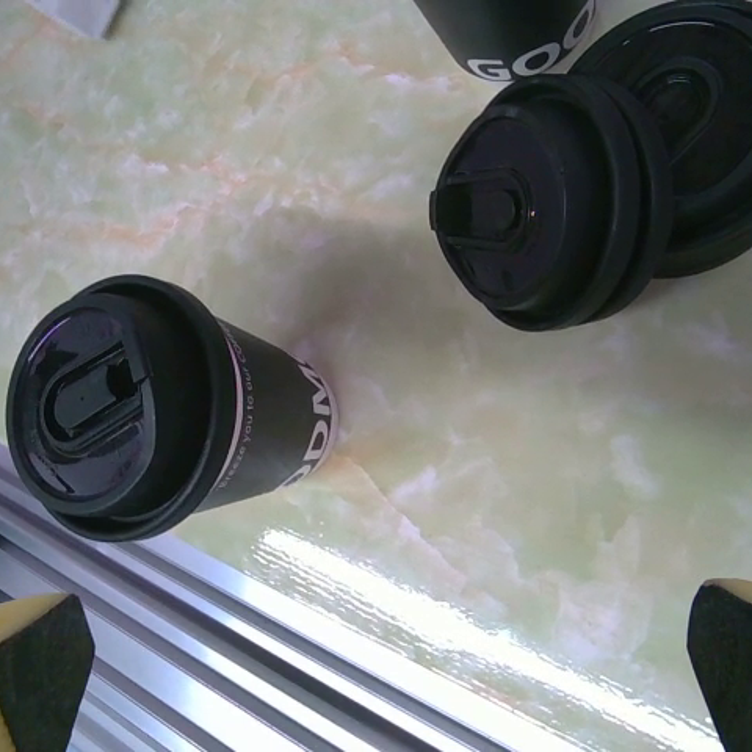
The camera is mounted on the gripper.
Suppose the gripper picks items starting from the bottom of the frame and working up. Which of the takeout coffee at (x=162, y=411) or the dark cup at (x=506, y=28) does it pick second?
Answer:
The dark cup.
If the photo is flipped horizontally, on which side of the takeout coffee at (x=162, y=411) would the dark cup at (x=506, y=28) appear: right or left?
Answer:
Left.
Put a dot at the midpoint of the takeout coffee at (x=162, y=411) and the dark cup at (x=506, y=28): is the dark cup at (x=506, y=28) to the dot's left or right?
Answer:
Right.
